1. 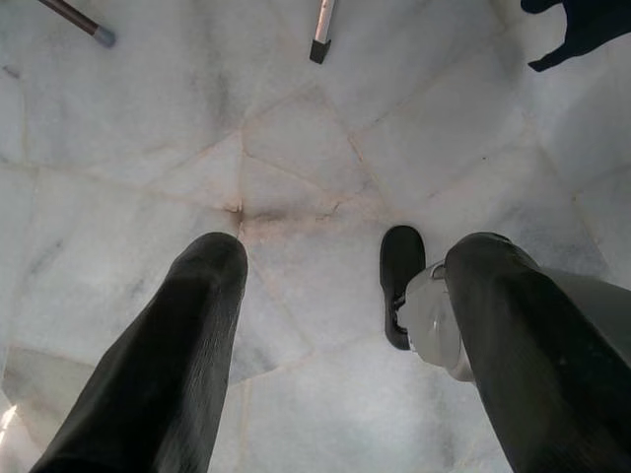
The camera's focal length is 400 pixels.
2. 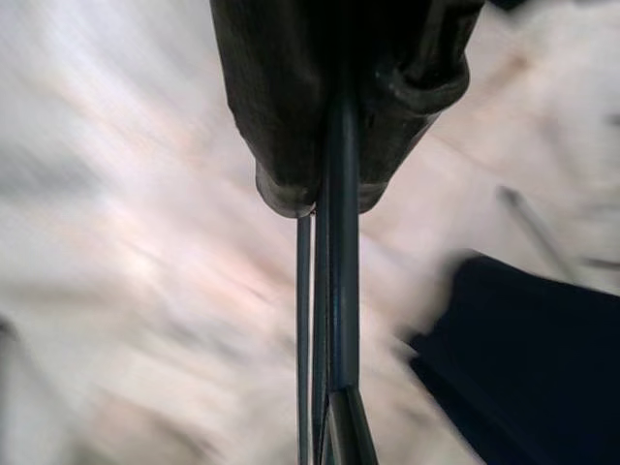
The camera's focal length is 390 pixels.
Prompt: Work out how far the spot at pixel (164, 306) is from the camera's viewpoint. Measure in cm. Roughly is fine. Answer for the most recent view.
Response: 77

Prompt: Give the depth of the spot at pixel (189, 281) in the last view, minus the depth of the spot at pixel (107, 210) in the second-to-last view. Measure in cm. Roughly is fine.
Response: 11

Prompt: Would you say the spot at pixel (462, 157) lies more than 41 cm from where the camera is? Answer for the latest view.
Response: yes

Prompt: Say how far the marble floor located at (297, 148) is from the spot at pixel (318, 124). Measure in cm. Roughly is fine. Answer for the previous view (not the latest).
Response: 5

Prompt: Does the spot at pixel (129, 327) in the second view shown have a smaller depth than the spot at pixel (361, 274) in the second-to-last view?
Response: no

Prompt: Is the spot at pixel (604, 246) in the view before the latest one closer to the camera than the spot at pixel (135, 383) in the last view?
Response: yes

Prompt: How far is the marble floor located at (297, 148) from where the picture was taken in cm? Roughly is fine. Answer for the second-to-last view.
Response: 63

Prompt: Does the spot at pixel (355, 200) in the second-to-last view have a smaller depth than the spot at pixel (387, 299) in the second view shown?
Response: yes

